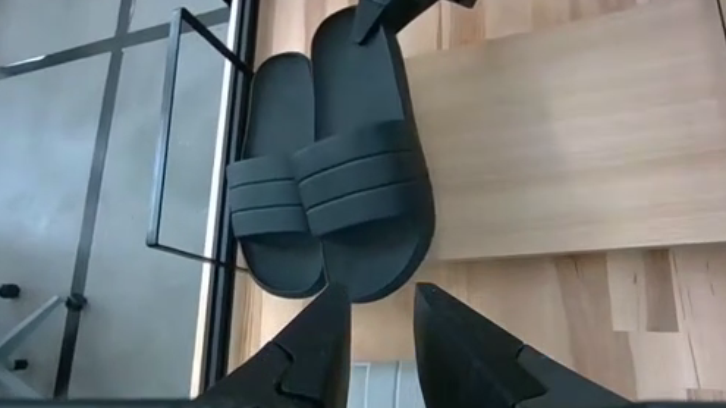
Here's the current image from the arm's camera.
Depth reading at the spot at pixel (182, 295)? [centimetres] Roughly is fine. Just the number.
168
Estimate the distance from the camera to the spot at pixel (477, 93). [centimetres] Roughly is fine. Just the number.
43
Camera-to-spot at pixel (104, 212) range? [centimetres] Roughly is fine. Just the number.
192
What depth does the camera see the spot at pixel (72, 69) at? [centimetres] Roughly is fine. Just the number.
223
What is the direct line distance between the spot at pixel (477, 261) and the spot at pixel (477, 93)? [centimetres] Roughly is fine. Just the number.
15
What depth would a depth sensor at the camera report for the spot at pixel (477, 261)? [centimetres] Roughly is fine. Just the number.
43
the depth at the spot at pixel (357, 338)? [centimetres] Roughly is fine. Just the number.
45
What's the length of the vector from the spot at pixel (72, 69) to the spot at pixel (104, 212)? [centimetres] Roughly is fine. Just the number.
81
